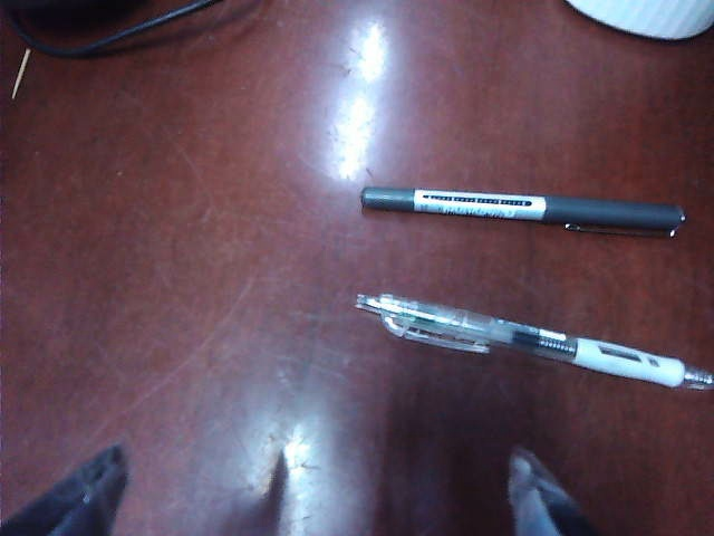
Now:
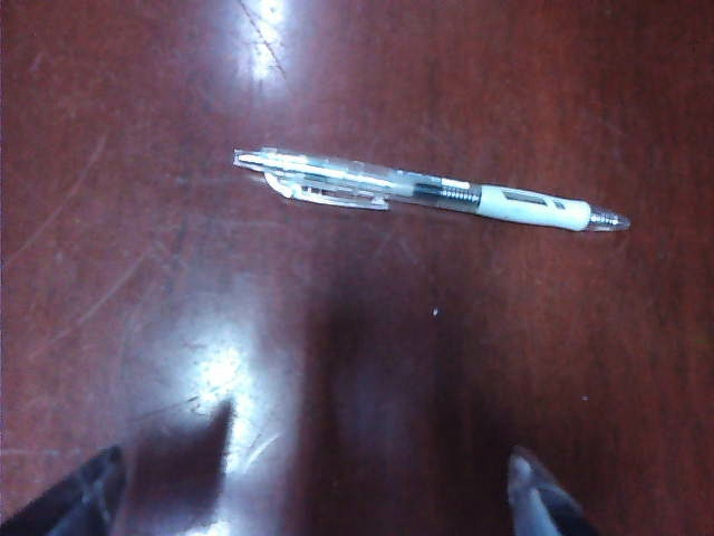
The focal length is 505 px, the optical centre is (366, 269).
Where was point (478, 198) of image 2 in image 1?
[574, 349]
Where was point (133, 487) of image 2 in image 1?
on the gripper
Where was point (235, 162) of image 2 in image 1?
[358, 305]
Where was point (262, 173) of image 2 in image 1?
[379, 315]
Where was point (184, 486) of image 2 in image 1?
out of view
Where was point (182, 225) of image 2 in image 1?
[308, 355]
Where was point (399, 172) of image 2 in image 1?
[500, 321]
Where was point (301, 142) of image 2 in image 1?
[412, 288]
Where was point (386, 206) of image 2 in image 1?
[486, 349]
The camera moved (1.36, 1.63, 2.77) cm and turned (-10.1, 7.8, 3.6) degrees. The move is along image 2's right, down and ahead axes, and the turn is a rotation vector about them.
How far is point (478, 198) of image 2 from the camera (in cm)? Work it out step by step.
In image 1: (574, 349)
Lens distortion: small
Without the rotation = (574, 349) rotated by (10.1, -7.8, -3.6) degrees = (497, 247)
Shift in y = 247 - 198 = 49 px
Pixels from centre = 247 - 269 = -22 px
Depth = (focal length * move down - pixels from centre * move ahead) / shift = (505 * 1.63 - (-22) * 2.77) / 49 = (823.15 - (-60.94)) / 49 = 884.09 / 49 = 18.0 cm
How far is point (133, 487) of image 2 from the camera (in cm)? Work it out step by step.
In image 1: it moves with the camera, so can't triangulate
Estimated depth ~ 9.1 cm
